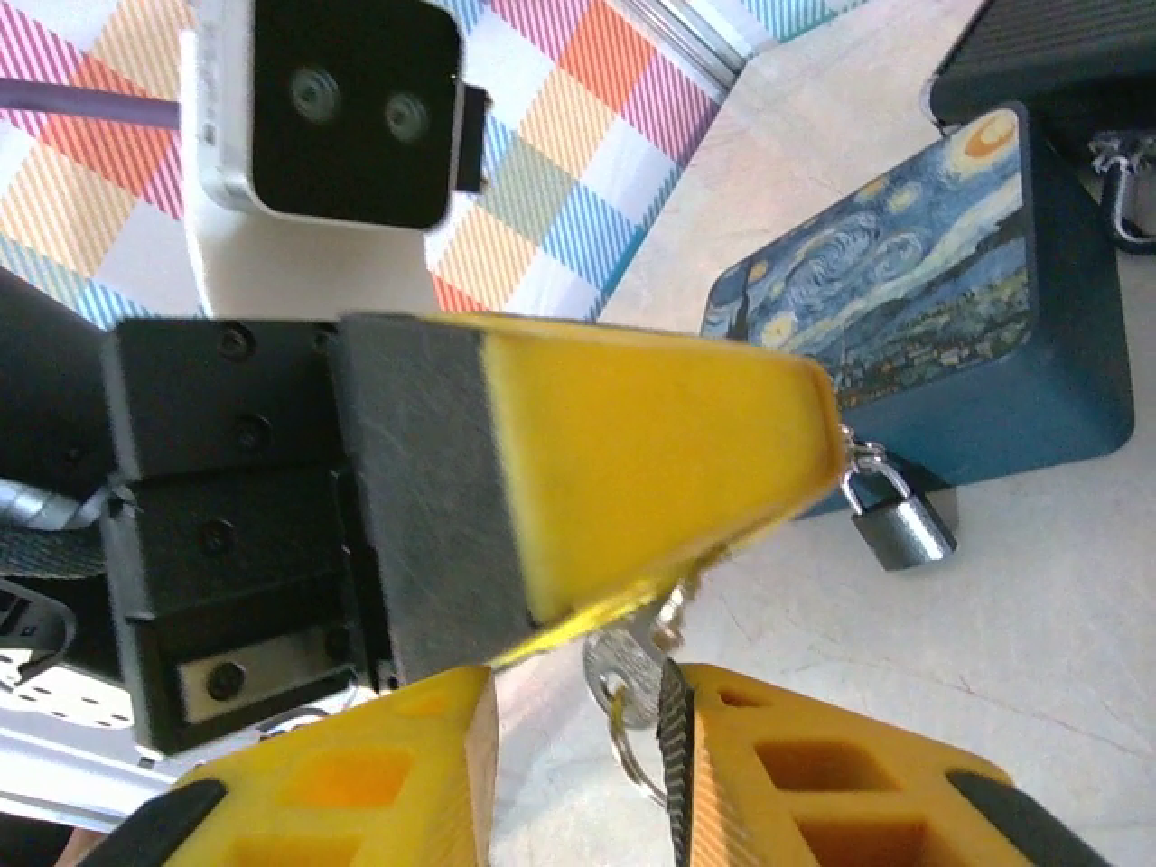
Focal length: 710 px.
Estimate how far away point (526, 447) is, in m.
0.08
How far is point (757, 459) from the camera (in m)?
0.08
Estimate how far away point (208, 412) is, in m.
0.11
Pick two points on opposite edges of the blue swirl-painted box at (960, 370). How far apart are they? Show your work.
Actual span ≈ 14.5 cm
Edge pixels: (854, 195), (1022, 471)
Apparent span = √((1022 − 854)² + (471 − 195)²) = 323 px
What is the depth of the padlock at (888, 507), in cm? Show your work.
Actual span ≈ 5.0 cm
Edge pixels: (857, 460), (925, 562)
Apparent span = √((925 − 857)² + (562 − 460)²) = 123 px
Distance = focal length × actual span / apparent span = 710 × 5.0 / 123 = 28.9 cm
